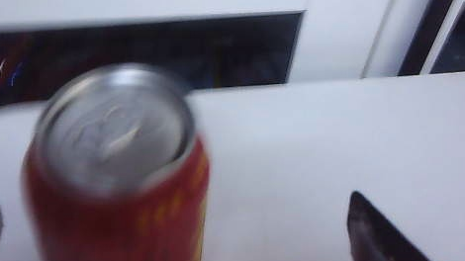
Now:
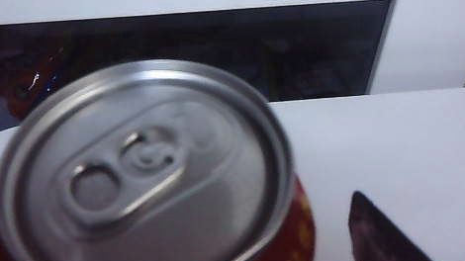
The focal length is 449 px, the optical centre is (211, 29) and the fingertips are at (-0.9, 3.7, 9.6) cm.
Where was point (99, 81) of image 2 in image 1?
[87, 80]
